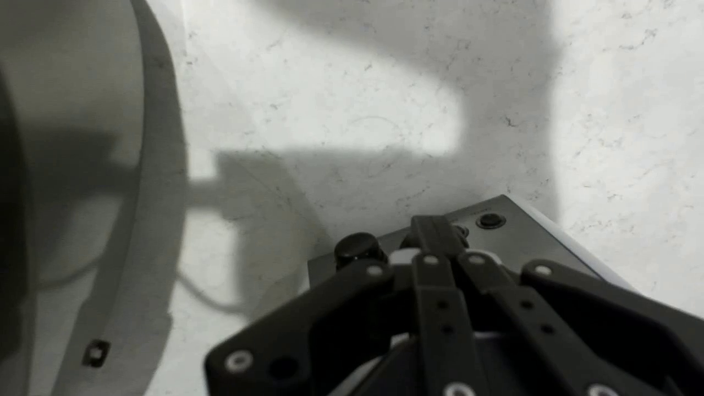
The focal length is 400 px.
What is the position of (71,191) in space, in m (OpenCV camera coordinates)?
(-0.084, -0.002, 0.120)

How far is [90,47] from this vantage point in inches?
4.87

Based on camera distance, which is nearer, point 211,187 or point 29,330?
point 29,330

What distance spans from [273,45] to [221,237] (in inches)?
4.78

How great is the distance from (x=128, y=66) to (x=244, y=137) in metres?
0.082

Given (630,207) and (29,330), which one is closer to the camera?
(29,330)

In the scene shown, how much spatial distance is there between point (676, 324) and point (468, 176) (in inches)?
7.06

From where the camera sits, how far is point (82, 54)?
119mm

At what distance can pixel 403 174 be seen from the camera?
10.25 inches

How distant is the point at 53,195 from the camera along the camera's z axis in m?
0.109

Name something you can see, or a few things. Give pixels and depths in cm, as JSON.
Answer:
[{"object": "black knob", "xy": [357, 248], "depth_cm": 21.3}, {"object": "round button", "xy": [490, 220], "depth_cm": 22.8}]

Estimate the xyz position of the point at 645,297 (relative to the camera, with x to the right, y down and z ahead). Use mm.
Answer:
(77, 26, 108)

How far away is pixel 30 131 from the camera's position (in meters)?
0.095

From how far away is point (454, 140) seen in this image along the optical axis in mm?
256

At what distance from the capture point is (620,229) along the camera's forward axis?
0.314 m

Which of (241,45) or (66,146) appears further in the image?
(241,45)

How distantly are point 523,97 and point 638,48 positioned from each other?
0.253 feet

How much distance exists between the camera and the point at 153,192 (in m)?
0.236
